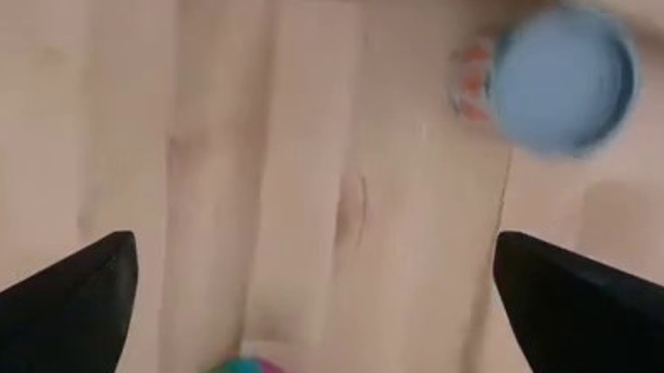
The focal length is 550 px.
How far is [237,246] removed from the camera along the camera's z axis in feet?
0.978

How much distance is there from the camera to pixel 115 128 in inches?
10.70

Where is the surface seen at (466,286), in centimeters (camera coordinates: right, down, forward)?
(7.6, 5.7, 32.6)

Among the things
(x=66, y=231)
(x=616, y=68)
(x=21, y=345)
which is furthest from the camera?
(x=66, y=231)

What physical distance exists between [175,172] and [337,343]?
136mm

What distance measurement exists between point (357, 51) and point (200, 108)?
8.7 cm

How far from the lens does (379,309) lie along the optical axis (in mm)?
321

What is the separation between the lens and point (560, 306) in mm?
92

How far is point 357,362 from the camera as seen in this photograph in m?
0.327

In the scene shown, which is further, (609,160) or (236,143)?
(609,160)

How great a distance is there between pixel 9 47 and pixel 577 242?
328mm

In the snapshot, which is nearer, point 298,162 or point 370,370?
point 298,162

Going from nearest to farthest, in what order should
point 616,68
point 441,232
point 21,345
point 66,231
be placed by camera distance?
point 21,345 < point 616,68 < point 66,231 < point 441,232

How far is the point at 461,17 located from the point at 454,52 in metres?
0.018

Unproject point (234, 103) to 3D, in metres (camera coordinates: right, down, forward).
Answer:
(-0.052, -0.044, 0.279)

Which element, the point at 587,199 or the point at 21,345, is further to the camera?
the point at 587,199

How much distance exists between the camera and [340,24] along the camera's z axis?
10.95 inches

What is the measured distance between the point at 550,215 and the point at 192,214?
0.202m

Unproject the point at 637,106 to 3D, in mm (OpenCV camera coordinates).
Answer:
(168, -45, 315)

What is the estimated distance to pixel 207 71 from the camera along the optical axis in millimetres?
273

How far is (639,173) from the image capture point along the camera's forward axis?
326mm

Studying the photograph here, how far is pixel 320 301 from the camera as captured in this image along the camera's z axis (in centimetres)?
31.4

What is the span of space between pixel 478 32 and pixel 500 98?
0.060 meters
